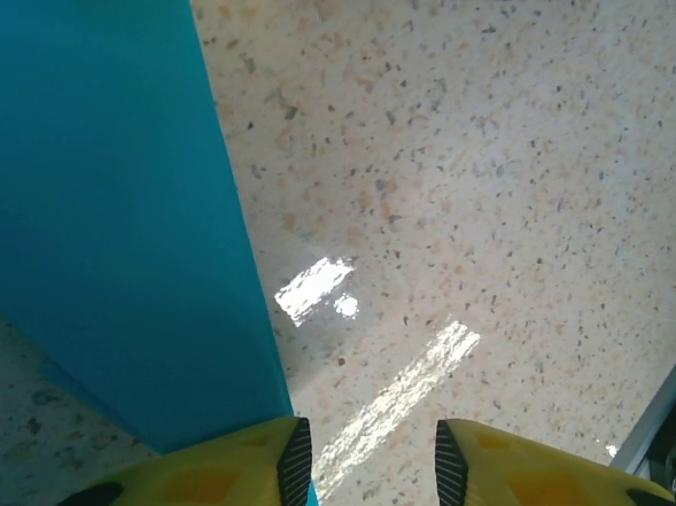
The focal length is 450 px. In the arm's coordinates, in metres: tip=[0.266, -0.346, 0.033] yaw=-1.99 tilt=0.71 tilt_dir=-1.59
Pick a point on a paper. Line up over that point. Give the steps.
Paper: pixel (114, 230)
Spot straight below the gripper: (318, 399)
Gap right in the image ≈ -0.040 m
Gap up in the image ≈ 0.045 m
Image right, in the arm's axes = (cos(yaw), sin(yaw)) = (cos(-1.99), sin(-1.99)) = (-0.407, -0.913)
Image up, in the arm's axes = (-sin(yaw), cos(yaw)) = (0.913, -0.407)
Move = gap right · image right + gap up · image up = -0.040 · (-0.407, -0.913) + 0.045 · (0.913, -0.407) = (0.057, 0.018) m
Target = tip + move = (0.266, -0.346) + (0.057, 0.018) = (0.323, -0.328) m
Distance to move = √(0.057² + 0.018²) = 0.060 m
Lined up already (within 0.02 m)? 0.060 ≥ 0.02, so no
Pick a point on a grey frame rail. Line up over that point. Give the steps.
Grey frame rail: pixel (675, 382)
Spot straight below the gripper: (318, 399)
Gap right in the image ≈ 0.257 m
Gap up in the image ≈ -0.073 m (as if seen from straight overhead; perspective puts the point's pixel above the landing spot)
Image right, in the arm's axes = (cos(yaw), sin(yaw)) = (cos(-1.99), sin(-1.99)) = (-0.407, -0.913)
Image up, in the arm's axes = (-sin(yaw), cos(yaw)) = (0.913, -0.407)
Move = gap right · image right + gap up · image up = 0.257 · (-0.407, -0.913) + (-0.073) · (0.913, -0.407) = (-0.171, -0.205) m
Target = tip + move = (0.266, -0.346) + (-0.171, -0.205) = (0.095, -0.551) m
Distance to move = √((-0.171)² + (-0.205)²) = 0.267 m
Lined up already (within 0.02 m)? 0.267 ≥ 0.02, so no
